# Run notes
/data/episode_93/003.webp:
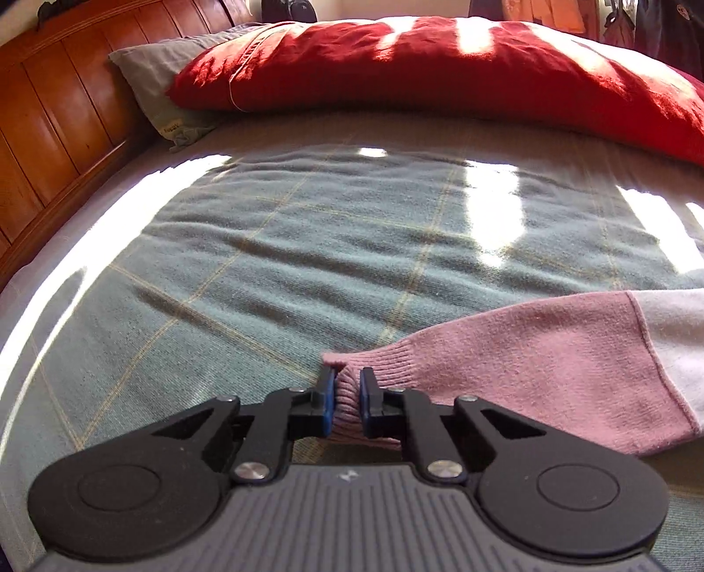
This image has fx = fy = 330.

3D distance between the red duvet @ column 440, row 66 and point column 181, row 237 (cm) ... 41.3
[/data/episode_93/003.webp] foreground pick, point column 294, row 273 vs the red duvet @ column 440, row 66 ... point column 294, row 273
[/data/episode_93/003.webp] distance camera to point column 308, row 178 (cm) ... 34.8
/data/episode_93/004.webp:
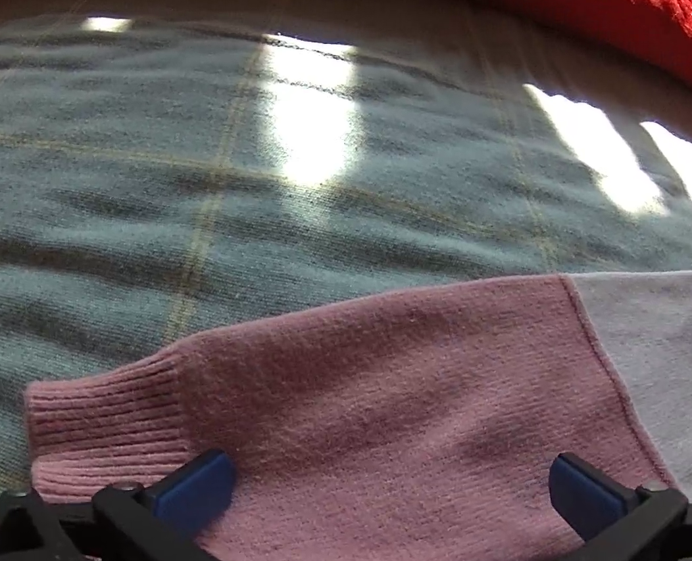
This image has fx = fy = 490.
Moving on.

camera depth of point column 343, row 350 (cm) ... 16.6
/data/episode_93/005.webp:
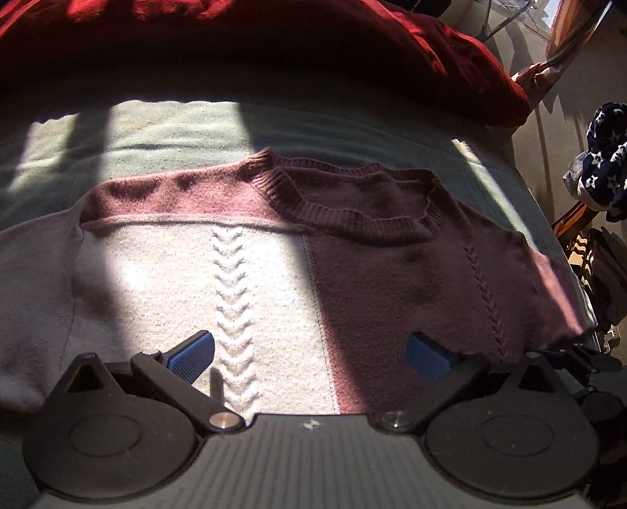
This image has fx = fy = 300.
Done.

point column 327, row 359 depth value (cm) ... 17.3
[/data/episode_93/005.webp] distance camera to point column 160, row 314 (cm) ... 15.5
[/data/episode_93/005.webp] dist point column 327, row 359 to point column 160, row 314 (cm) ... 10.5
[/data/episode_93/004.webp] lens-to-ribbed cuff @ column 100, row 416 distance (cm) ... 13.2
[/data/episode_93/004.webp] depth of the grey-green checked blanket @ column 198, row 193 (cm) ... 20.3
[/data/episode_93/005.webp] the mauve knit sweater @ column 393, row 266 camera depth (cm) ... 22.9
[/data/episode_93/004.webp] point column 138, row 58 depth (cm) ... 25.8
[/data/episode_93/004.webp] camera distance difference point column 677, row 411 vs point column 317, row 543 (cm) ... 5.6
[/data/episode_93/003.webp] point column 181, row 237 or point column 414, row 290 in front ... point column 414, row 290
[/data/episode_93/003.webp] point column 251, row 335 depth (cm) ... 21.2
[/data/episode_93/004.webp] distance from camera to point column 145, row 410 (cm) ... 14.0
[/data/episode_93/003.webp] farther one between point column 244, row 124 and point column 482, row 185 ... point column 244, row 124
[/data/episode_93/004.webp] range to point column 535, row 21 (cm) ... 41.1
